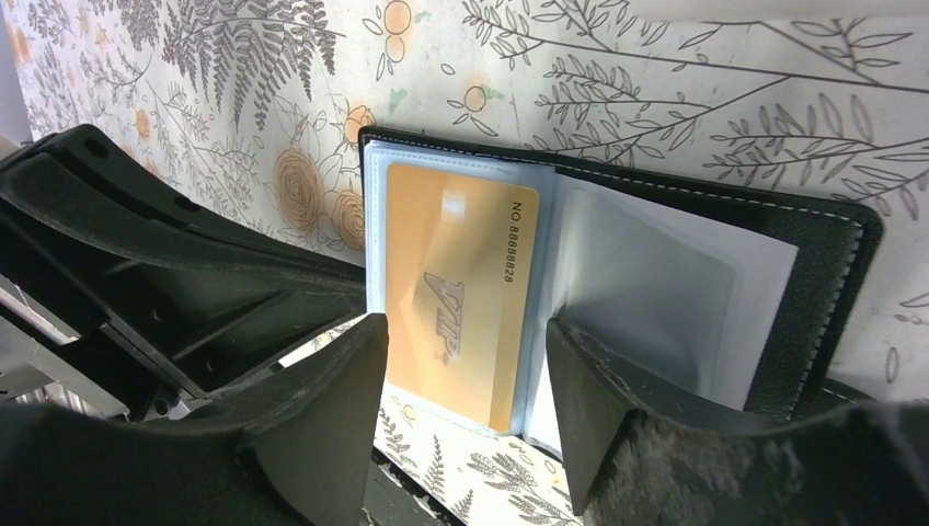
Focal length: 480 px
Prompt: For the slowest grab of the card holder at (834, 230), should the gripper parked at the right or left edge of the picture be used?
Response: left

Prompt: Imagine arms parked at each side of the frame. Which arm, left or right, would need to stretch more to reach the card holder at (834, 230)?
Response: left

